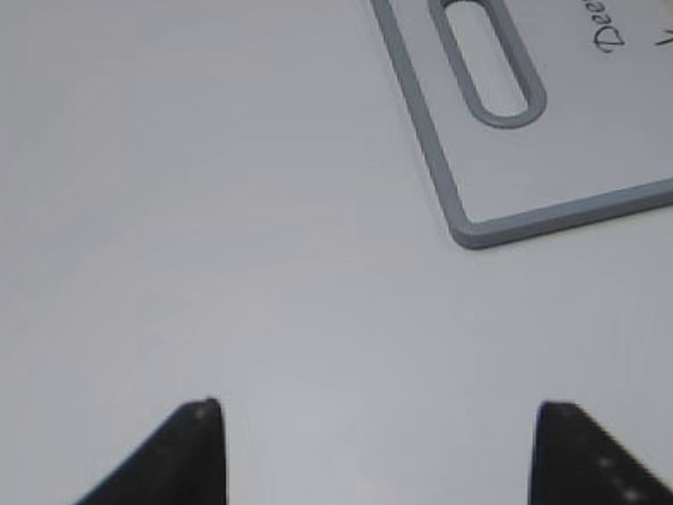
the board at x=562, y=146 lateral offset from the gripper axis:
4 in right.
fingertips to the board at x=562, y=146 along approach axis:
12 in.
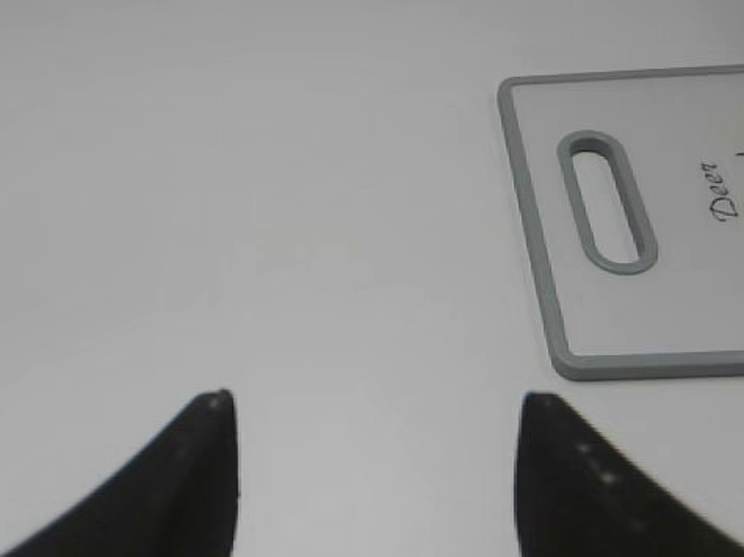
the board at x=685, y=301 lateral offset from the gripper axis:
6 in right.
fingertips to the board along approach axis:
10 in.
